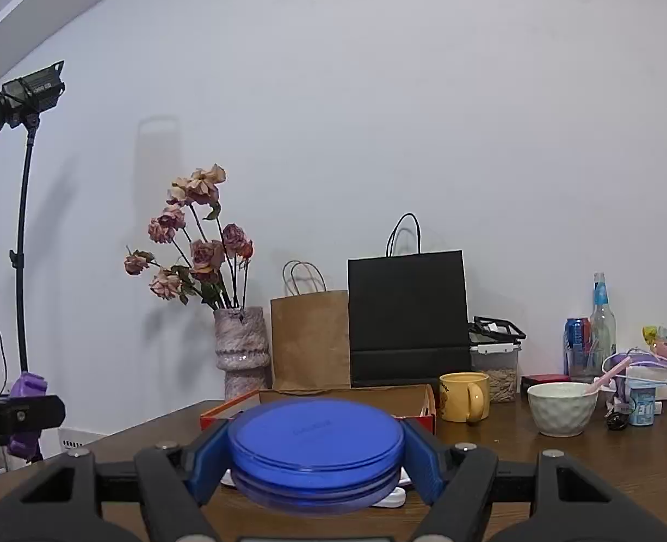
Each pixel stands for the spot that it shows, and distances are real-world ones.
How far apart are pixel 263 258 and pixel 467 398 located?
62.8 centimetres

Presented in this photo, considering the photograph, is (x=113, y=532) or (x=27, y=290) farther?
(x=27, y=290)

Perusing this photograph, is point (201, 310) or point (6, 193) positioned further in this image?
point (6, 193)

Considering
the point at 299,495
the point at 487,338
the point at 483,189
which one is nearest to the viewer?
the point at 299,495

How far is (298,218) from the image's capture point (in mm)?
1037

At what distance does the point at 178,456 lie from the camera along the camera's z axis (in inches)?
3.52

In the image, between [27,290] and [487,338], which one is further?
[27,290]

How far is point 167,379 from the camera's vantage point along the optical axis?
1.101 metres

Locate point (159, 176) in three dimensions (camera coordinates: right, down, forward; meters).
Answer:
(-0.541, -0.314, 1.175)

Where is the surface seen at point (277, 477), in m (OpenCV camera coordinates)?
(-0.015, 0.053, 0.095)

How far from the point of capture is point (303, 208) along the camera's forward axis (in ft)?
3.400

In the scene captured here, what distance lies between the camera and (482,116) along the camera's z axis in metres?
0.940

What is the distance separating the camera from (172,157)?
1168 mm

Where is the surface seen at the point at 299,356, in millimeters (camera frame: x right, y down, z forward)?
(-80, 200, 933)

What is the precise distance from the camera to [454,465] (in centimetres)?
9.1

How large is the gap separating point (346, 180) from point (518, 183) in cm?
43.1

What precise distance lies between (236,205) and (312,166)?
9.26 inches

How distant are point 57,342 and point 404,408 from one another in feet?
4.229

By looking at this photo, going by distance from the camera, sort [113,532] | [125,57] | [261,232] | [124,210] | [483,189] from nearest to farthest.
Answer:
[113,532]
[483,189]
[261,232]
[124,210]
[125,57]

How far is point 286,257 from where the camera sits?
1.034 meters

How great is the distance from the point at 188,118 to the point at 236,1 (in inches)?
19.65

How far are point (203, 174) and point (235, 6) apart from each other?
2.826 feet

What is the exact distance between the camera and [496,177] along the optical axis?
0.919 m
